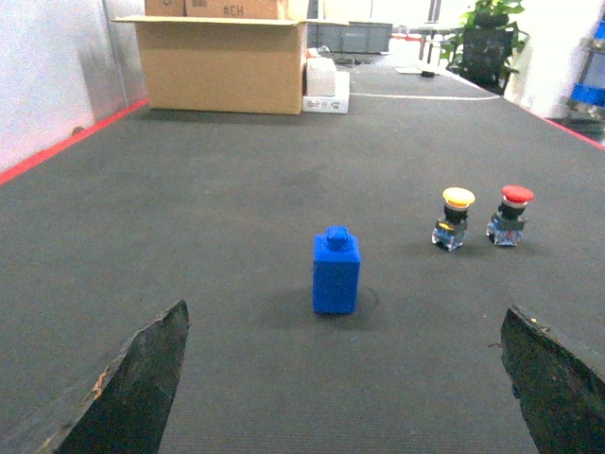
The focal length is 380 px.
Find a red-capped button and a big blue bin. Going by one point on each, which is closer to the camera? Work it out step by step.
Red-capped button: pixel (517, 194), depth ≈ 49.7 cm
Big blue bin: pixel (337, 257), depth ≈ 37.7 cm
Comparison: 37.7 < 49.7
Answer: big blue bin
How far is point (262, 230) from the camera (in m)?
0.561
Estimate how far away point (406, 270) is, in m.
0.477
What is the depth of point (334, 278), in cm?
38.4
